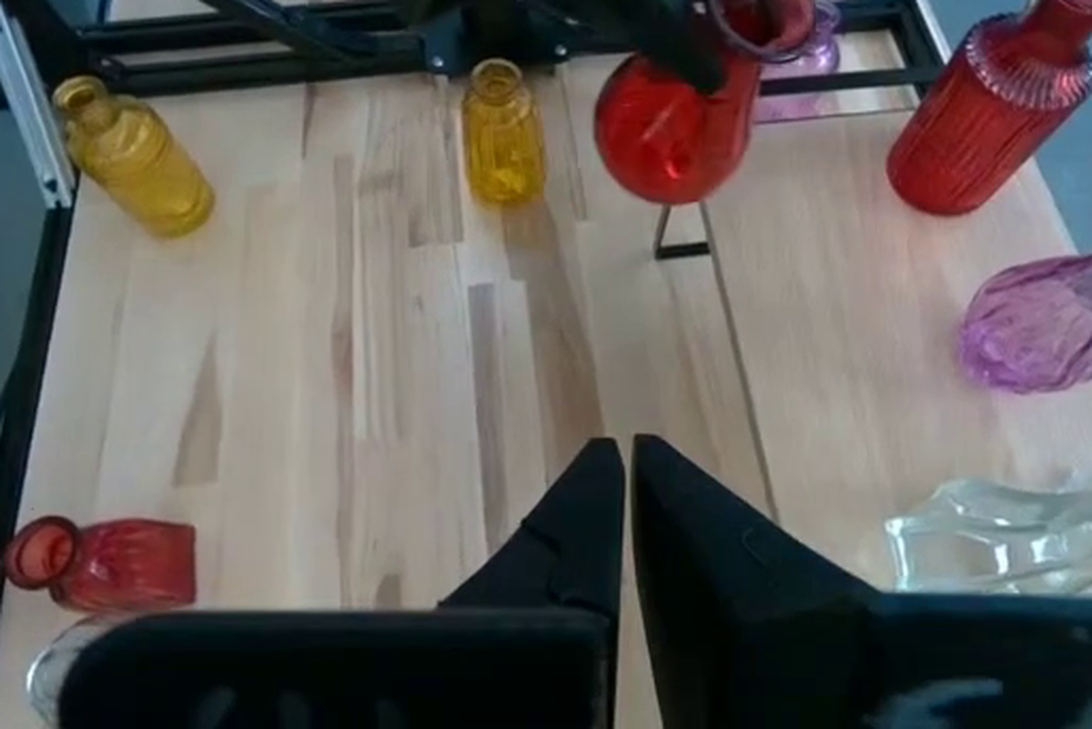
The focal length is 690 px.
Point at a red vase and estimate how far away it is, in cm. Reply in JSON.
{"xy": [1018, 79], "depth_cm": 30.4}
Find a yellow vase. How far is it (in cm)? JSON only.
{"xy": [126, 151], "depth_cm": 46.9}
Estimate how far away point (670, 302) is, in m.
0.52
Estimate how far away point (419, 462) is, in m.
0.48
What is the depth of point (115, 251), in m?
0.54
